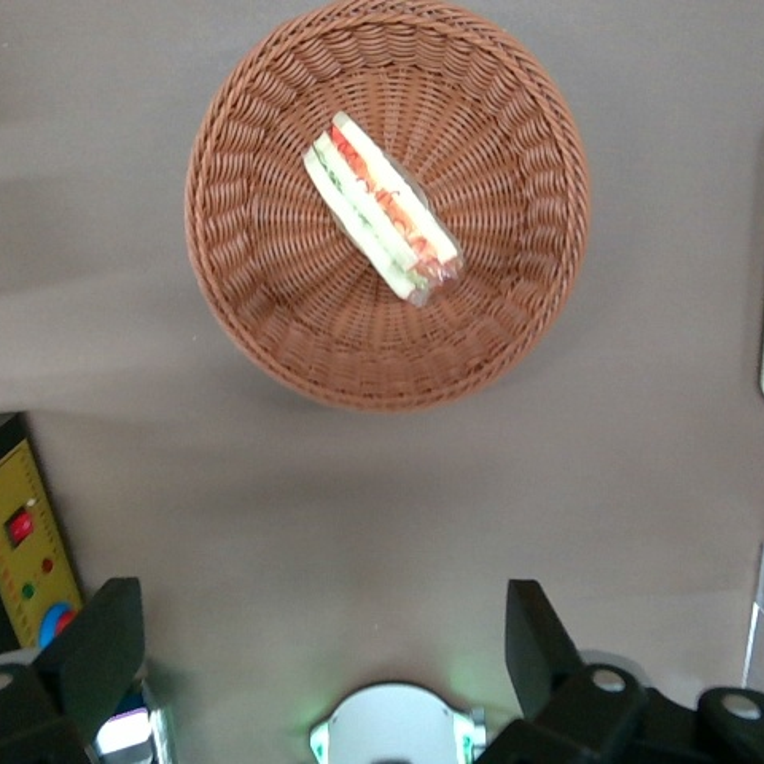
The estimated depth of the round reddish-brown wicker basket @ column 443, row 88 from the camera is 45.0 centimeters.
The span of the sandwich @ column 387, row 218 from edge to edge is 5.2 centimeters.
